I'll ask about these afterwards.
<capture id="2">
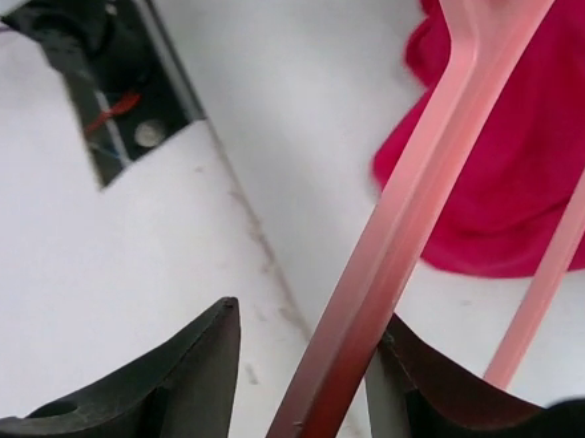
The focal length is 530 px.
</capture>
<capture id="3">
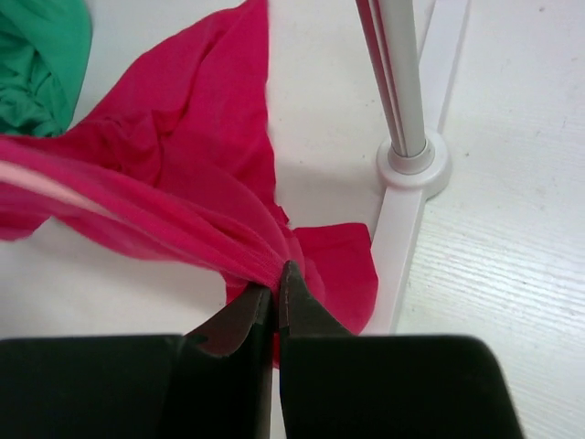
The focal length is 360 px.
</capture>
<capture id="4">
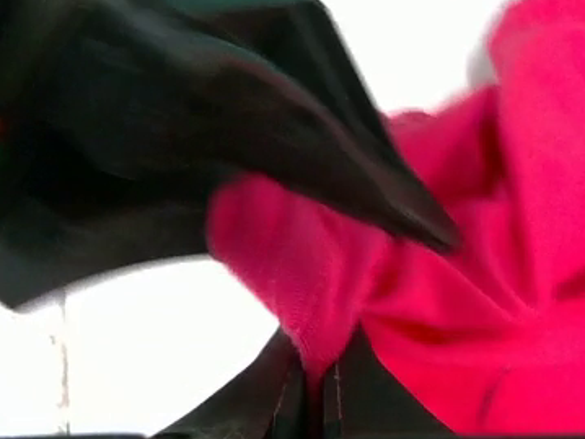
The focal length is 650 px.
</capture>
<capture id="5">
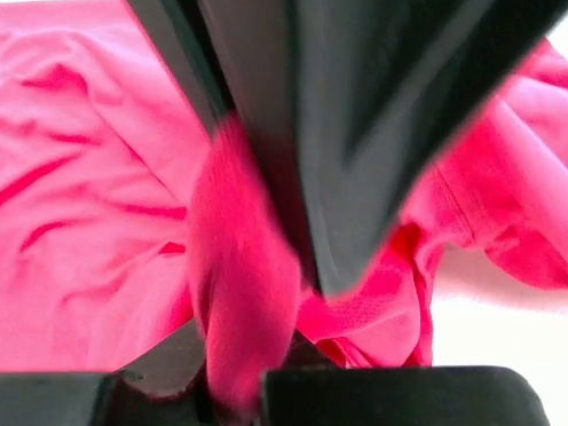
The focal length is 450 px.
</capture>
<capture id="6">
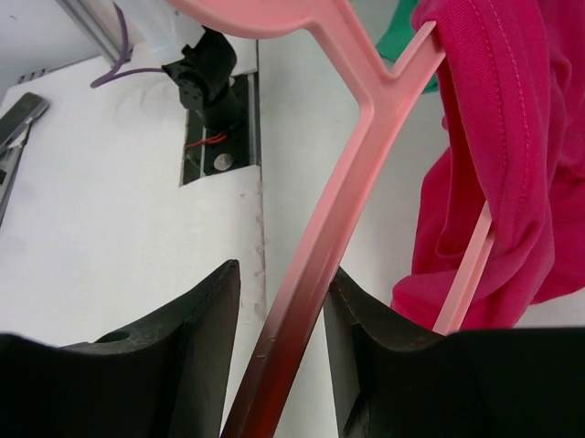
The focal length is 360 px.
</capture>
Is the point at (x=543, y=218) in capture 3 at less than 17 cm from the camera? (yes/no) No
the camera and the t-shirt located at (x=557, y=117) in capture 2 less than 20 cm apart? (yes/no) No
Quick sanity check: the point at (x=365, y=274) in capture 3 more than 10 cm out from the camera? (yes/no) Yes
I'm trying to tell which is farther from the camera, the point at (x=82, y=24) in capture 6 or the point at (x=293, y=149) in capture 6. point at (x=82, y=24) in capture 6
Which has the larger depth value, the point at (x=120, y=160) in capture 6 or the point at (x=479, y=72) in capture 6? point at (x=120, y=160) in capture 6
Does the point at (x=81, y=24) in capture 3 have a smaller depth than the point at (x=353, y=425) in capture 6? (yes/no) No
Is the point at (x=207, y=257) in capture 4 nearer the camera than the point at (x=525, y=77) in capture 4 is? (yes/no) Yes
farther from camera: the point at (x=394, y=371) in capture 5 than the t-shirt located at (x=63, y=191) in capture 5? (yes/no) No
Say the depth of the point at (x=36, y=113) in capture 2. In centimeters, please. 59.3
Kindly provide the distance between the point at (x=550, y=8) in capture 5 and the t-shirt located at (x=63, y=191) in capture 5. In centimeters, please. 30.4
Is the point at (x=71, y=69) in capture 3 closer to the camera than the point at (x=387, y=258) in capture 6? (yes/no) No
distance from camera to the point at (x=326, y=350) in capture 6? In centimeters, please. 37.2
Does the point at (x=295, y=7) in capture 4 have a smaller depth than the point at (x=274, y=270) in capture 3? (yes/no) No
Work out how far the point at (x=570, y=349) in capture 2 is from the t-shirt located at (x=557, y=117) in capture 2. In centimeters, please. 15.6
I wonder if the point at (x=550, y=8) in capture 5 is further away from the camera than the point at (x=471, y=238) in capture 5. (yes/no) No
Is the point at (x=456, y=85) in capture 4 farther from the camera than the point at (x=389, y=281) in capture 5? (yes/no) Yes
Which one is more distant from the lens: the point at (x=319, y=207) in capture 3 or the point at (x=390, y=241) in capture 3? point at (x=319, y=207) in capture 3
